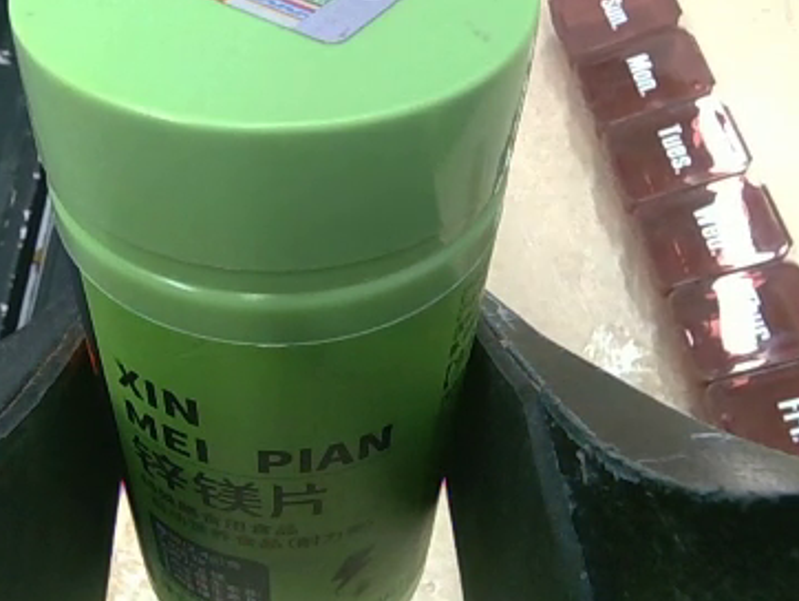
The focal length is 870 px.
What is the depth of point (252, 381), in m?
0.084
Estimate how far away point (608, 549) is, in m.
0.066
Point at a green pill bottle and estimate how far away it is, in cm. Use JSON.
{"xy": [272, 58], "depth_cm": 7.0}
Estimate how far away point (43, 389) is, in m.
0.092
